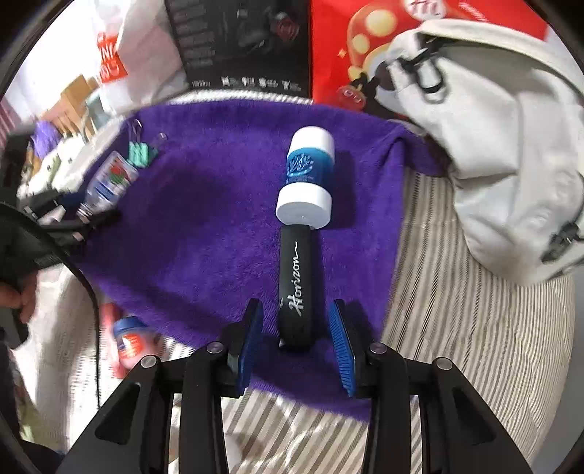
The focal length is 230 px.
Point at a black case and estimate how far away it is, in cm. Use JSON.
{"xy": [295, 287], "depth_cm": 13.4}
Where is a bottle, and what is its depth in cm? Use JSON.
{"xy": [108, 182], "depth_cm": 16.6}
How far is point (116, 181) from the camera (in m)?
0.173
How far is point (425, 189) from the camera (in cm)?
18.0
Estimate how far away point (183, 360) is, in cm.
7.3
